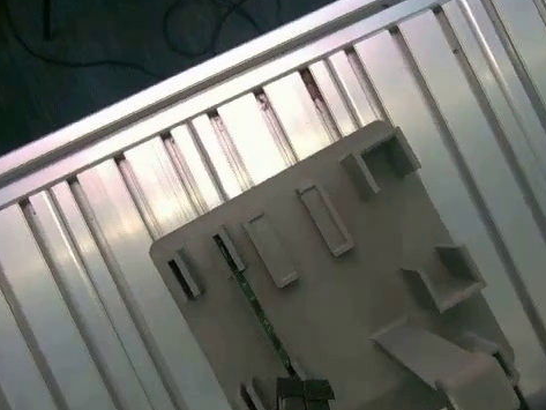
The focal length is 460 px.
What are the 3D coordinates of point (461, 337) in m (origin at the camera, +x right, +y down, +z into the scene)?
(0.143, 0.101, 0.343)

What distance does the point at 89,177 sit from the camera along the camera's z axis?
35.0 cm

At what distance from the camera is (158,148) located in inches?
13.90

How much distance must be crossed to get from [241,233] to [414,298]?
140mm

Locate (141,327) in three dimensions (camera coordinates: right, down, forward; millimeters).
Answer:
(-101, 94, 346)

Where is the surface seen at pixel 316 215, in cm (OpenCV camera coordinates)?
(3.2, 0.8, 33.9)

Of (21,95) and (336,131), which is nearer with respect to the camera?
(336,131)

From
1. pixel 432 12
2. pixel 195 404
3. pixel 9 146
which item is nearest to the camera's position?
pixel 195 404

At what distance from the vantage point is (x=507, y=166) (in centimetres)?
36.2

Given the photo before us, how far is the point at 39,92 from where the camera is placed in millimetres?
1175

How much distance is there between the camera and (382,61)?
0.365 m

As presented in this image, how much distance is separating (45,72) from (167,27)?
1.098ft

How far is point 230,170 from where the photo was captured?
0.355 meters

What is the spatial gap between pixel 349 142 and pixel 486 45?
14.0 centimetres

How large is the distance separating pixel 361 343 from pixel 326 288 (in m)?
0.050

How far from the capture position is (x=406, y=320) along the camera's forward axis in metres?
0.343

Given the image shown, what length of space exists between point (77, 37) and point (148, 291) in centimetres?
105.8

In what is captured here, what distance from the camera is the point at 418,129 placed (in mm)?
362

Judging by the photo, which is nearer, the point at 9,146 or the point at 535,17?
the point at 535,17

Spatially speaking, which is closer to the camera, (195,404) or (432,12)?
(195,404)

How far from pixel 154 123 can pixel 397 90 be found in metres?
0.192

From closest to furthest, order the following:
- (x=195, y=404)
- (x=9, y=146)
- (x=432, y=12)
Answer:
(x=195, y=404) → (x=432, y=12) → (x=9, y=146)

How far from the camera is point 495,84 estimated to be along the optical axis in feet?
1.203
